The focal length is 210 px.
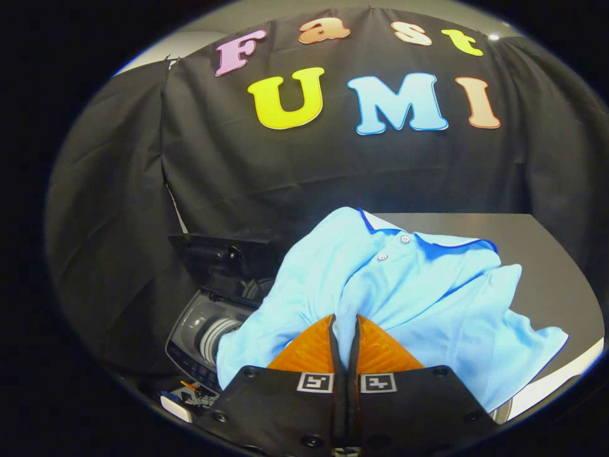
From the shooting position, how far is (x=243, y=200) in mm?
924

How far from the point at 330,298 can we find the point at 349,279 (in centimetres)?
2.6

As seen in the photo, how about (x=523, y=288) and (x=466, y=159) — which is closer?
(x=523, y=288)

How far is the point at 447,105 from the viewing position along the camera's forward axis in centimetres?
52.2

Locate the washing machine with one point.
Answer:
(204, 330)

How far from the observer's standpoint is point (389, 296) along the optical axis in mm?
151

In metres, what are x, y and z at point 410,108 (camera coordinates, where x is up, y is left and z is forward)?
(0.536, -0.364, 0.590)

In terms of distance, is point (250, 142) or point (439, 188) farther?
point (250, 142)

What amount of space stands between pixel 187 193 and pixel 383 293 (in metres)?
0.975

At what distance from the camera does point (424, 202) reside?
74.5cm

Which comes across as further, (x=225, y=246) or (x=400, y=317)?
(x=225, y=246)

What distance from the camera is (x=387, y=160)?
28.34 inches

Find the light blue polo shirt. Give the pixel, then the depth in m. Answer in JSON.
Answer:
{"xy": [407, 291], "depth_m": 0.150}

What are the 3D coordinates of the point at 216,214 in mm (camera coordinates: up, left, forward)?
(79, 425, 928)

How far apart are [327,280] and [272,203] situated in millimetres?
784

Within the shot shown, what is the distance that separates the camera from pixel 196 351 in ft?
1.136

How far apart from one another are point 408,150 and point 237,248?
2.317 feet

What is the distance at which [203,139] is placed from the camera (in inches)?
30.85

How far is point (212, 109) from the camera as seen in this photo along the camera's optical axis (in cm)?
72.9

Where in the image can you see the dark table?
[547,266]
